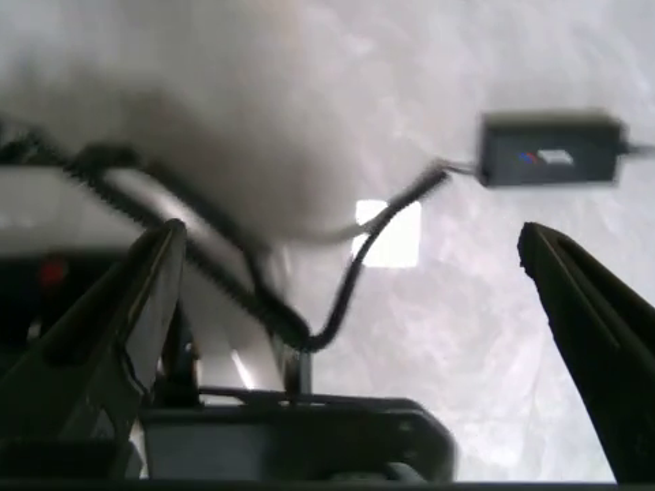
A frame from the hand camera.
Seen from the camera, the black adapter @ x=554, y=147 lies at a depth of 25.5 in.
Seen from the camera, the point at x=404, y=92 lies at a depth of 25.6 in.
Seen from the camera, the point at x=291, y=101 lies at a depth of 25.8 in.
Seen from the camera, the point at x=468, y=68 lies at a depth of 25.4 in.
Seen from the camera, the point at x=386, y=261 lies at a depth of 28.4 in.
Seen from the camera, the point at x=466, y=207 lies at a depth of 27.4 in.
